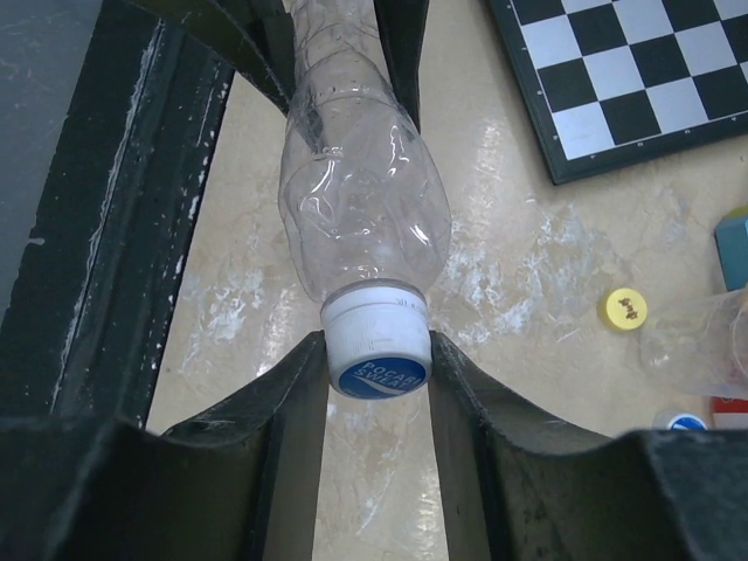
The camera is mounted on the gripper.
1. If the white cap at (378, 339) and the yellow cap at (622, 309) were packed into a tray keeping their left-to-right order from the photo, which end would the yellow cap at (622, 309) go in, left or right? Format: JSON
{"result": "right"}
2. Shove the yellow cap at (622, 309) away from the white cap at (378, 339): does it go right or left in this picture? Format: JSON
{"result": "right"}
